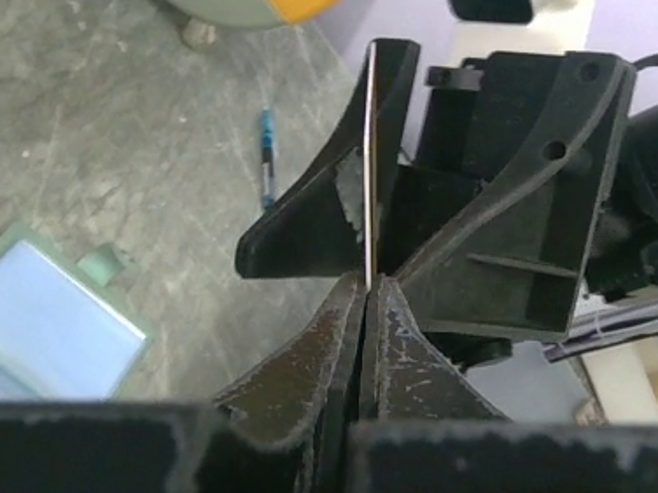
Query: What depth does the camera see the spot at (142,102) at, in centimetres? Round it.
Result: It's about 51 centimetres away.
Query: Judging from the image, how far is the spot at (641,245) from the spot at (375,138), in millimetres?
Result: Roughly 166 millimetres.
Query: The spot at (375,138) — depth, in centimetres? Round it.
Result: 26 centimetres.
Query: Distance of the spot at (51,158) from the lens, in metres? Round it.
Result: Close to 0.43 metres.
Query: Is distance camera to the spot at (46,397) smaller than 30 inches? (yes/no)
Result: Yes
